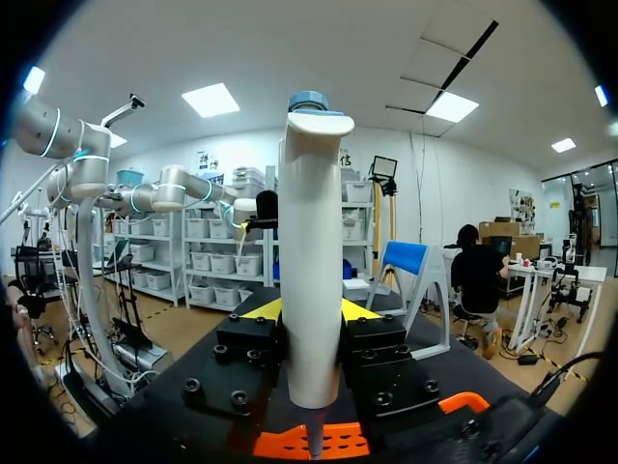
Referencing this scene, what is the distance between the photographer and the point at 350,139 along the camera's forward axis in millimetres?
2760

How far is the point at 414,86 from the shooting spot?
5.417 feet

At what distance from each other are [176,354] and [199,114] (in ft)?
9.396

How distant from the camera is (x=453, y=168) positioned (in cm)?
269.4

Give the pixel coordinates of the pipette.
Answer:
[311, 262]

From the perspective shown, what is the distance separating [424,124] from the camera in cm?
243.8

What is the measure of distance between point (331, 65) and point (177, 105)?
1.991 metres

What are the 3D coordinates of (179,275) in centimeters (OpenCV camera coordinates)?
(-198.8, 73.3, 249.4)

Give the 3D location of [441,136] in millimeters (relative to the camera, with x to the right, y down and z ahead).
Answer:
(2168, -1494, 2692)

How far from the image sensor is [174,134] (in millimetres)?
2599

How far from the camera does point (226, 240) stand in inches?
88.18

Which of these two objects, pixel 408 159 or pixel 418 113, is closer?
pixel 418 113

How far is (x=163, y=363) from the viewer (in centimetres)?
72.5

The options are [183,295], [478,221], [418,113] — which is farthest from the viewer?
[478,221]

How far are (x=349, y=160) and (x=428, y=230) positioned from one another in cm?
155.1

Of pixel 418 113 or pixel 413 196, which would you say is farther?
pixel 413 196

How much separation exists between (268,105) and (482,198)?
146.31 inches

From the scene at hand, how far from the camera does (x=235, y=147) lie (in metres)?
2.818
